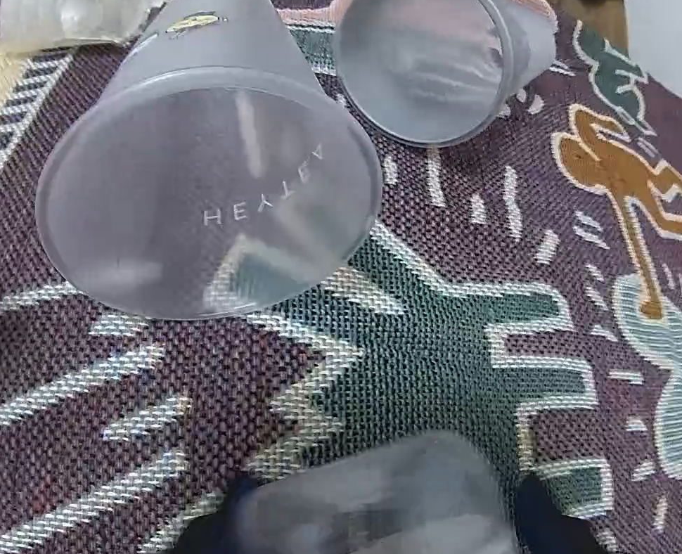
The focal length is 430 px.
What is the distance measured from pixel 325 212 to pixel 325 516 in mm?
72

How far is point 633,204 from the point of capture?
9.31 inches

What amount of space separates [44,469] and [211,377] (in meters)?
0.06

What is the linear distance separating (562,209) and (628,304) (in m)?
0.06

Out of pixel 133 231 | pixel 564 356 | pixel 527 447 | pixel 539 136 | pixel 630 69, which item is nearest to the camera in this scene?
pixel 133 231

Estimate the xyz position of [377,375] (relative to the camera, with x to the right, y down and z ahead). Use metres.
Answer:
(0.012, 0.032, 0.137)

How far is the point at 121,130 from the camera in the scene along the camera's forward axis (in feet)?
0.24

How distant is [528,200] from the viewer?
0.20 meters

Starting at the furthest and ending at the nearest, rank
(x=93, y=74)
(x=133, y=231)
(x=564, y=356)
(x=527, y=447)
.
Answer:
(x=93, y=74) → (x=564, y=356) → (x=527, y=447) → (x=133, y=231)

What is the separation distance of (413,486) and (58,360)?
114mm

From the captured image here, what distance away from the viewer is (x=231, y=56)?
3.10 inches

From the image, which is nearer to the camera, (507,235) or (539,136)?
(507,235)

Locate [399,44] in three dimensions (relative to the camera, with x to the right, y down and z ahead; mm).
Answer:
(23, -108, 177)

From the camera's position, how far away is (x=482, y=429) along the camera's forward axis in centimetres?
13.6

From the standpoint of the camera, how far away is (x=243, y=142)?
84mm

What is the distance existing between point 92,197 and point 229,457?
80 millimetres

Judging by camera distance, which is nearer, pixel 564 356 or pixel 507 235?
pixel 564 356

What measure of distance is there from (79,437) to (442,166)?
182mm

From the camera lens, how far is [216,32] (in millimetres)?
91

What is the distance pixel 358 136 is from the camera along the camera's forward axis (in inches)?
3.52

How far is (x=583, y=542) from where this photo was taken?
0.07 m

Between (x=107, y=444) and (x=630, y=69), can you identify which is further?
(x=630, y=69)

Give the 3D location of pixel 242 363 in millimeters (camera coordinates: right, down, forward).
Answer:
(-31, 26, 130)
